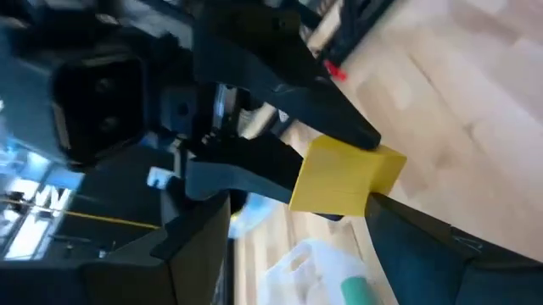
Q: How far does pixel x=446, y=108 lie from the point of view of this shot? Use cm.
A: 29.8
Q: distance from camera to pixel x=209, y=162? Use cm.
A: 13.6
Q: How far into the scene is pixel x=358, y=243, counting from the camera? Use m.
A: 0.344
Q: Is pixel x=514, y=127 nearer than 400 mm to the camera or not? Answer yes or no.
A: yes
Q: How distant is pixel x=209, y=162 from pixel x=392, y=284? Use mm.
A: 93
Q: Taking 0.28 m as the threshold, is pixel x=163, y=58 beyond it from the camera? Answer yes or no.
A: no
